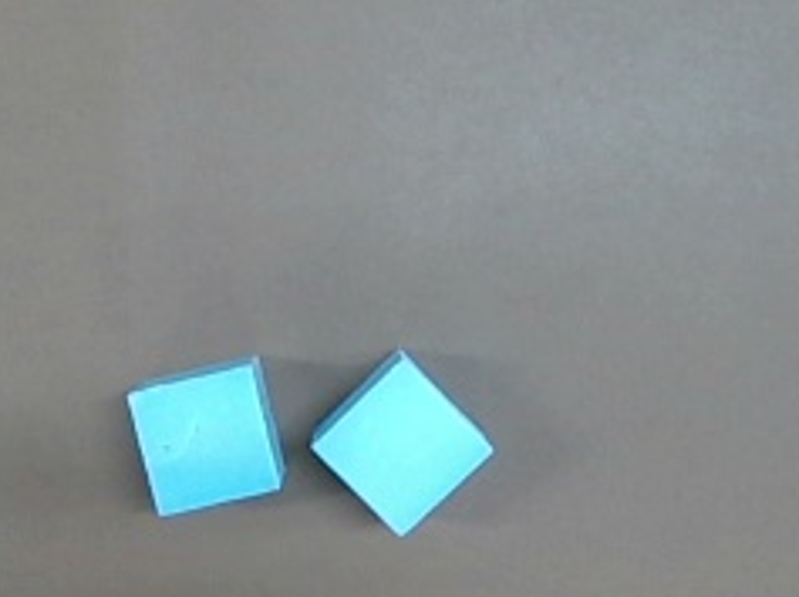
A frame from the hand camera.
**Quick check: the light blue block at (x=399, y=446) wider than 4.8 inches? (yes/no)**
no

